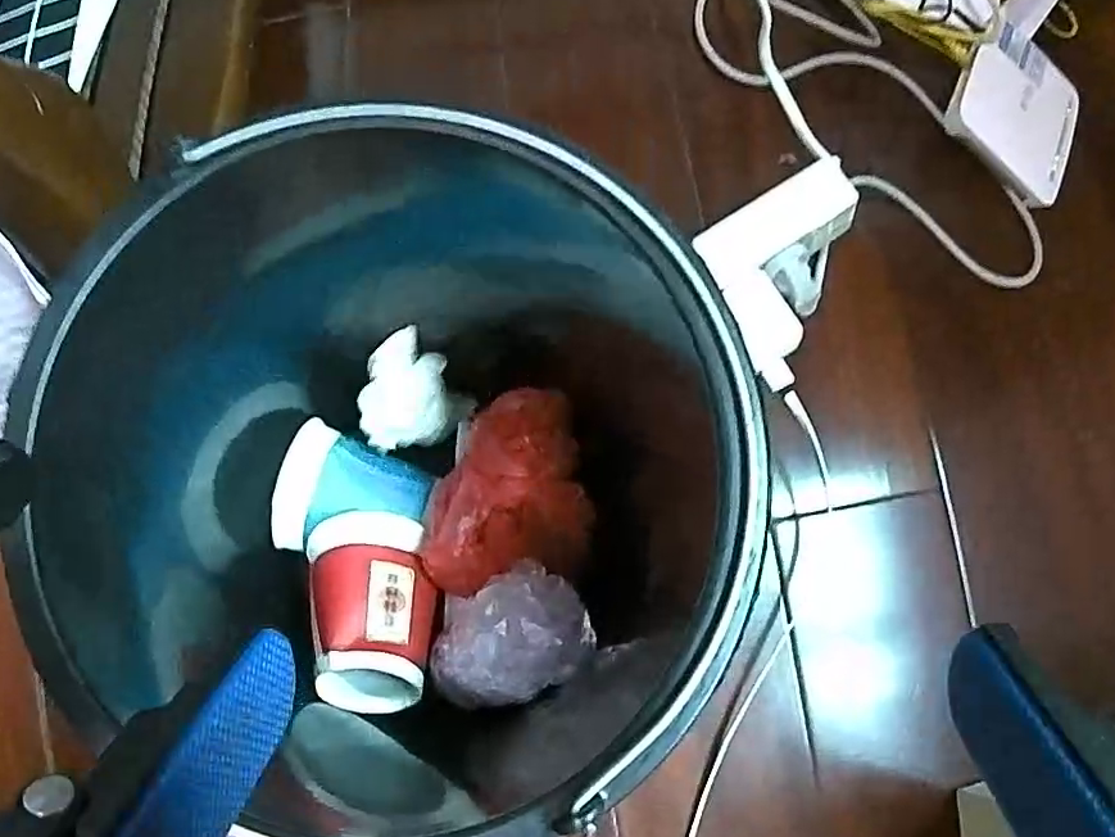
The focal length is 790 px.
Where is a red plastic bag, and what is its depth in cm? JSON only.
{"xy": [513, 496], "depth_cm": 36.3}
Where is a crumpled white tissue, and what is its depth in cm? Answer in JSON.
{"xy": [406, 394], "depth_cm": 37.9}
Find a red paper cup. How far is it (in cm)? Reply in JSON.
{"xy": [374, 606], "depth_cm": 34.4}
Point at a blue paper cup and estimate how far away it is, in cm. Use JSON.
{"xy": [347, 482], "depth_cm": 38.3}
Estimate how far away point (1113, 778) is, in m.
0.067
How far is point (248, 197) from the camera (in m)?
0.250
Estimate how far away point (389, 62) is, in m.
0.533
